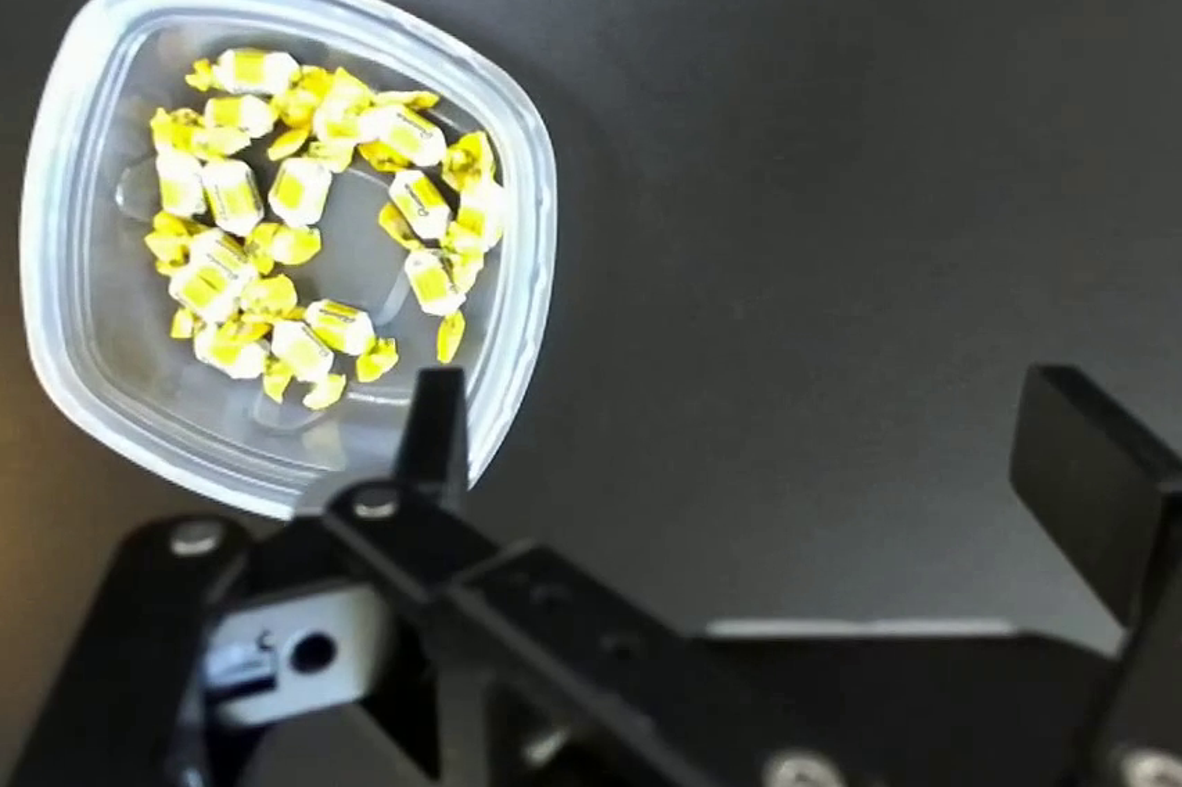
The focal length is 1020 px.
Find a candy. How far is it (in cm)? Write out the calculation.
Position in the image: (419, 200)
Edge pixels: (399, 172), (443, 235)
Size in the image = sqrt((443 - 399)^2 + (235 - 172)^2) = 77 px
Real size ≈ 2.6 cm
Distance = focal length * real size / size in the image = 1020 * 2.6 / 77 = 34.4 cm
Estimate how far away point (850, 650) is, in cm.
9.4
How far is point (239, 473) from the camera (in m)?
0.36
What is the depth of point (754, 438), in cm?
36.6
